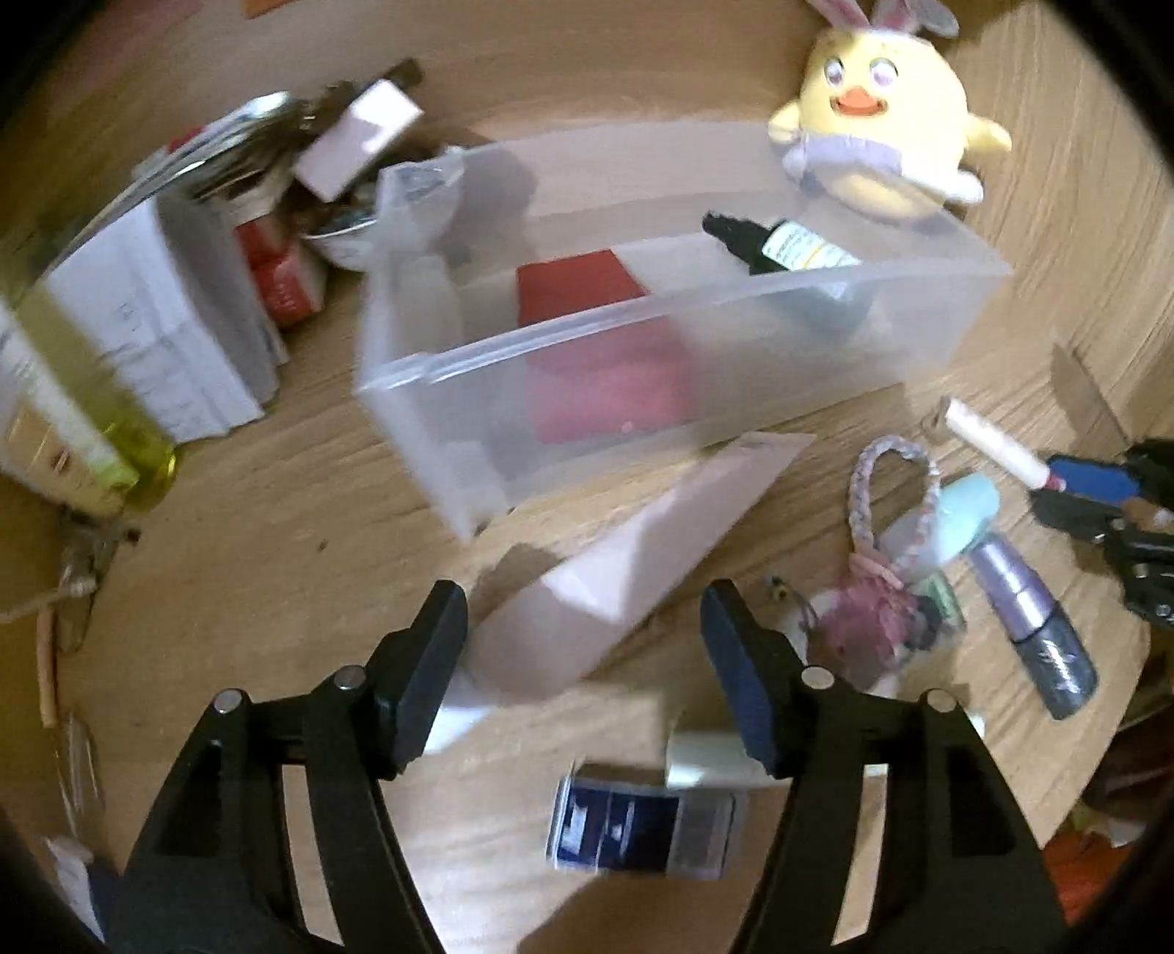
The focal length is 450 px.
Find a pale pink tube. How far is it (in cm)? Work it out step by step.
Pixel: (602, 573)
Endpoints: (584, 548), (637, 623)
Size in the image = √((637 − 584)² + (623 − 548)²) = 92 px
True size ≈ 2.8 cm
Depth = focal length × true size / size in the image = 450 × 2.8 / 92 = 13.7 cm
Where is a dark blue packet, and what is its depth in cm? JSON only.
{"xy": [630, 829], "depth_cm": 9.2}
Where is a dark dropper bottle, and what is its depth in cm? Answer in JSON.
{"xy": [785, 249], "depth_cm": 17.0}
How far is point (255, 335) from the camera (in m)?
0.181
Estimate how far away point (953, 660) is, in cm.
11.0
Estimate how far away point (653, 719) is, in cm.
11.5
